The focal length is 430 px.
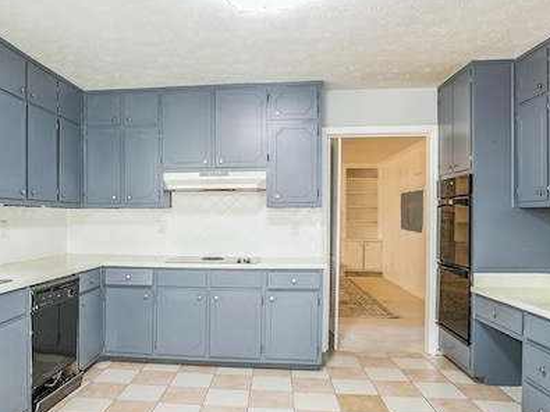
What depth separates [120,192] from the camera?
12.7 feet

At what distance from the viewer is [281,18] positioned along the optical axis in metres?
2.58

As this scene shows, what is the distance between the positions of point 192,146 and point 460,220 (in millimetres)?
2293

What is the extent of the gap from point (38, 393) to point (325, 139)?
3082 mm

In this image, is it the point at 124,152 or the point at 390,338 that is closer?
the point at 124,152

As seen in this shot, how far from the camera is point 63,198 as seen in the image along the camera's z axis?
3.53 meters

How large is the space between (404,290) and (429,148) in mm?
3883

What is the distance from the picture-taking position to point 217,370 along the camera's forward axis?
137 inches

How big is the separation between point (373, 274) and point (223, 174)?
19.8ft

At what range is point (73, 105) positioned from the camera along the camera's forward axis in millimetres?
3714

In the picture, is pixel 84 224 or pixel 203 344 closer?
pixel 203 344

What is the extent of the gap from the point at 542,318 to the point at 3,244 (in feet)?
12.0

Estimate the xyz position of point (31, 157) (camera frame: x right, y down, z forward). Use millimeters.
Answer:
(-1826, -360, 3034)

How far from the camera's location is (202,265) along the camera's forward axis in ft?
11.6

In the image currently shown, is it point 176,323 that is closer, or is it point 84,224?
point 176,323

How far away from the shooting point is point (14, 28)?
8.33 feet

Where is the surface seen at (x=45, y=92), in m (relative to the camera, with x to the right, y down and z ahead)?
(-1.82, -0.90, 3.24)

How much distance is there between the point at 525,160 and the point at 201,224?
2.66 metres

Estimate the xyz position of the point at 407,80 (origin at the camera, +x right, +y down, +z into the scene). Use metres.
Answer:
(1.10, -1.07, 3.89)

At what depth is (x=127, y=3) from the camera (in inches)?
90.7

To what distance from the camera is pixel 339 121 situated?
4118 millimetres
